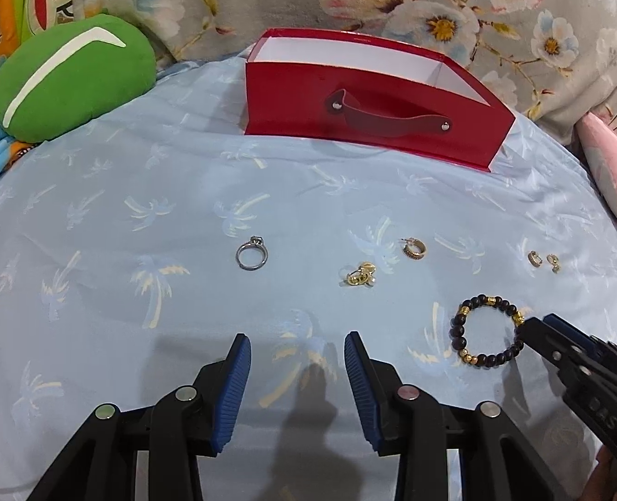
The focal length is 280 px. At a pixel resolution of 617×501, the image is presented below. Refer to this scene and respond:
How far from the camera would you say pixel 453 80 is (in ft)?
1.265

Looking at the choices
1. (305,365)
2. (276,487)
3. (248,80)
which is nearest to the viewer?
(276,487)

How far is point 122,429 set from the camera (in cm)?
5.7

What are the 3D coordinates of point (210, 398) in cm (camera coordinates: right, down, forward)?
(-2.9, 4.4, 7.3)

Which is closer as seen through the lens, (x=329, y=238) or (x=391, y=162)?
(x=329, y=238)

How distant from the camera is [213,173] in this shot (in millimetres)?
244

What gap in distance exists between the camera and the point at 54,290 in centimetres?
14.4

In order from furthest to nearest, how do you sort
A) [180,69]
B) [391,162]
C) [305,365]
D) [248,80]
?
[180,69] → [391,162] → [248,80] → [305,365]

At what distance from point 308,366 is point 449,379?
84 mm

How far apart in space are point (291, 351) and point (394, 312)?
68 mm

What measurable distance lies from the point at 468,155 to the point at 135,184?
0.386 meters

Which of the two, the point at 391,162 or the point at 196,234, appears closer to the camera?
the point at 196,234

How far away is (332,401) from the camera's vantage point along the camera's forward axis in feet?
0.419

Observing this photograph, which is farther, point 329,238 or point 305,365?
point 329,238

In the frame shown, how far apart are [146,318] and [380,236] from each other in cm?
17.1

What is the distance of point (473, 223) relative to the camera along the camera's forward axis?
0.781ft

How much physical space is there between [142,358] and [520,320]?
255 millimetres

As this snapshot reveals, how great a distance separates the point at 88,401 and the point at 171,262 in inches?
4.17

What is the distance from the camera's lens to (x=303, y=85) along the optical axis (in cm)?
25.4

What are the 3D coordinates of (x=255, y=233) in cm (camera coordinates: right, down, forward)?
(-3.7, -1.3, 19.9)

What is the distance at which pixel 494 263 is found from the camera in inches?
8.15

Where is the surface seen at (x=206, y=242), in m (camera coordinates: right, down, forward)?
(-0.071, -0.006, 0.188)

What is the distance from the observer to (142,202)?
0.694ft
